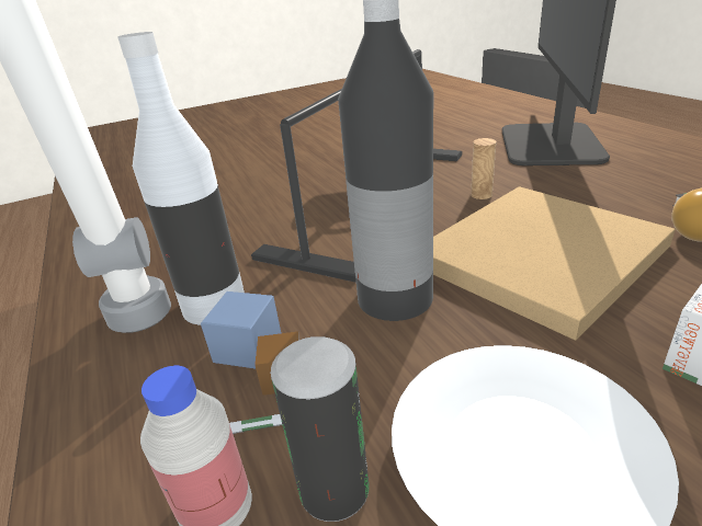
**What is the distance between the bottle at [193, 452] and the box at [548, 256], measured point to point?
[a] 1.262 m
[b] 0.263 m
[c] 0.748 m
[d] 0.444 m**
d

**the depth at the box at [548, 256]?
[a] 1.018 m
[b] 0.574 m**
b

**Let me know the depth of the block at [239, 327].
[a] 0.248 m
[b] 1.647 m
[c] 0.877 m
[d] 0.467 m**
d

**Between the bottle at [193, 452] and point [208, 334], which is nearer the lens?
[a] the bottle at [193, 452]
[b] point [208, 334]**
a

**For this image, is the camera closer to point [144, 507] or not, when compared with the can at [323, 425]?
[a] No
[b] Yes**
a

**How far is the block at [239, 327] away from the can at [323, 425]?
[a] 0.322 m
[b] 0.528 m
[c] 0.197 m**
c

